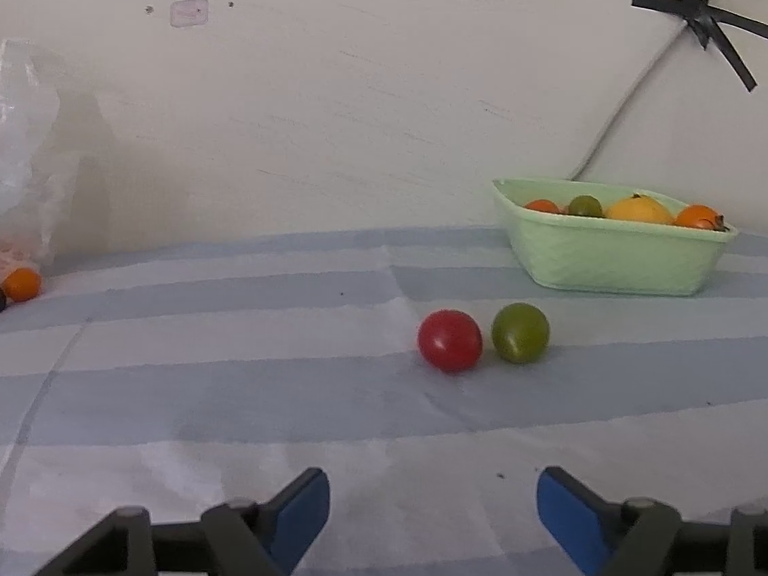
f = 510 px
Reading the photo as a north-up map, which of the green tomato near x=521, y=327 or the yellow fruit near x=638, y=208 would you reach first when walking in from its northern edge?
The yellow fruit

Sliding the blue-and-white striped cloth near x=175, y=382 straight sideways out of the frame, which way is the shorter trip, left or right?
Left

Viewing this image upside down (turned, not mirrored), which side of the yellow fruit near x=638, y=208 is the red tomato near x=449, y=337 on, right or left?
Right

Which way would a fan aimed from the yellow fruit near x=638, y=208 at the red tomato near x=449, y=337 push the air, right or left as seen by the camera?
Left

